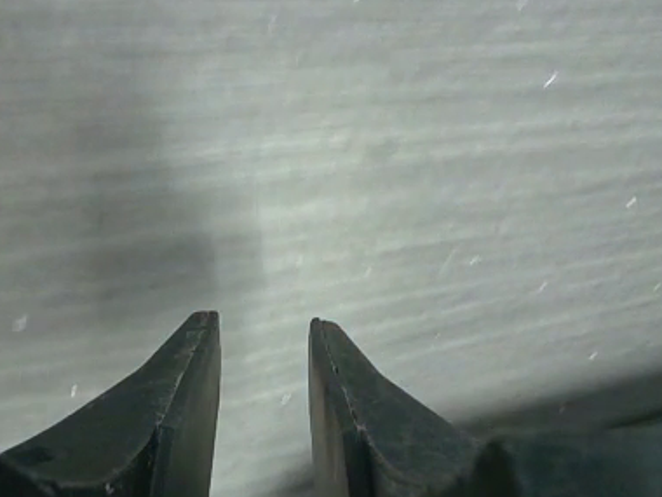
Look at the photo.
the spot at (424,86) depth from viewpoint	186 millimetres
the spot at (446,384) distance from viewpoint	215 millimetres
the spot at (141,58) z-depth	153 millimetres
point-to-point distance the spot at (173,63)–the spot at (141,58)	7 millimetres
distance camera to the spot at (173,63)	156 millimetres
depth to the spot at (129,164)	157 millimetres
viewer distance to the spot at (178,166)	162 millimetres
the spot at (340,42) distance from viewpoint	172 millimetres
